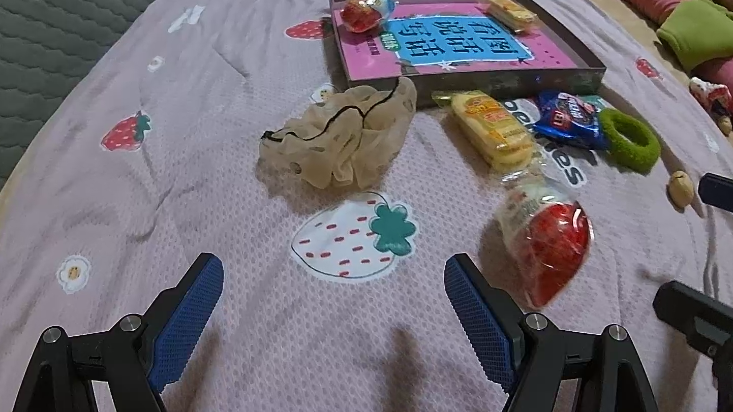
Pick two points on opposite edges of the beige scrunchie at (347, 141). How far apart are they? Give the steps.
True size ~ 10.1 cm
Edge pixels: (260, 158), (408, 128)
Size in pixels = sqrt((408 - 260)**2 + (158 - 128)**2) = 151 px
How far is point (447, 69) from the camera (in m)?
0.30
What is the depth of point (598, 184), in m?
0.18
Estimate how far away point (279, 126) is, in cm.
25.7
